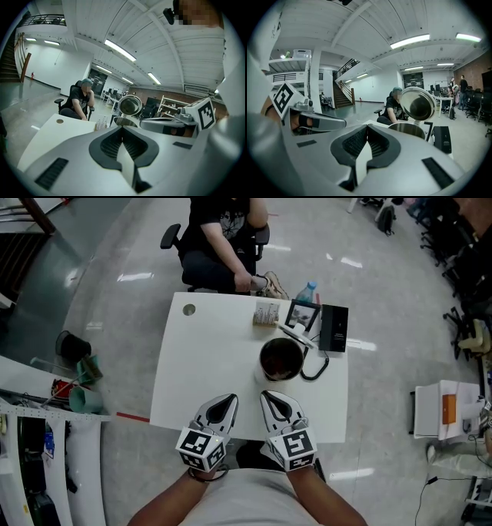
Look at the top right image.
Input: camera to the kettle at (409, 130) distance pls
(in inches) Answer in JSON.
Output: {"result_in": 6.8}
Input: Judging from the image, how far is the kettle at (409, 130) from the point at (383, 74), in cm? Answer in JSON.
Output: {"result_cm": 402.3}
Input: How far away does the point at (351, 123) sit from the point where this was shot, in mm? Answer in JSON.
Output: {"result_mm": 2021}
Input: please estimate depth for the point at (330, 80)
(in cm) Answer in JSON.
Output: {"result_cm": 305.5}
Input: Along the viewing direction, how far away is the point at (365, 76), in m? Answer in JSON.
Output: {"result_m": 4.794}
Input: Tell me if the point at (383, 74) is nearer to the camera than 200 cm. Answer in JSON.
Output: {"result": false}
